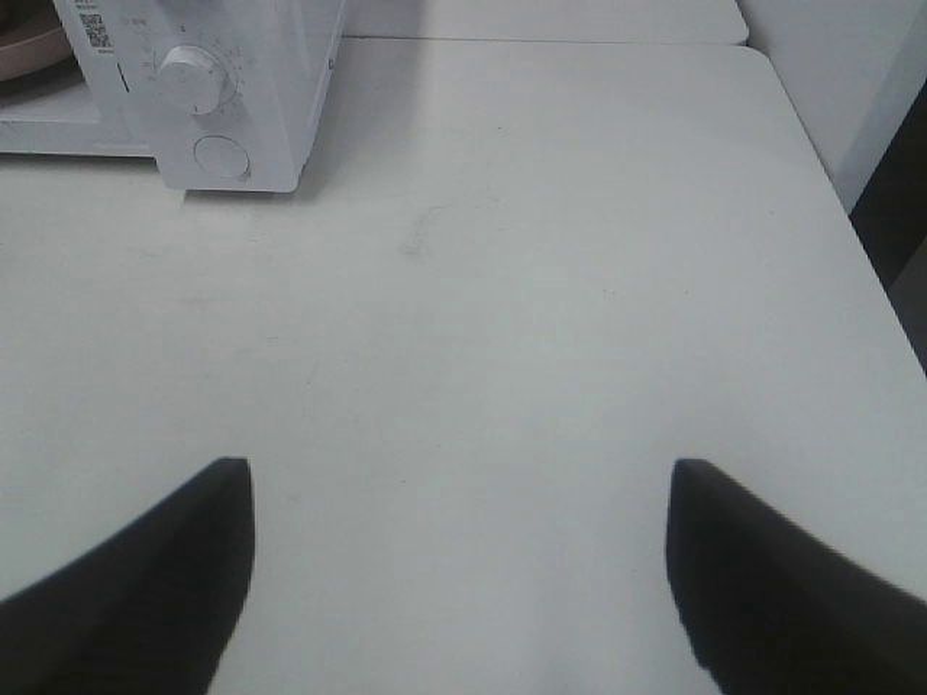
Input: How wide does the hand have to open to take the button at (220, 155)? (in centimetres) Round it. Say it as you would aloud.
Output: three centimetres
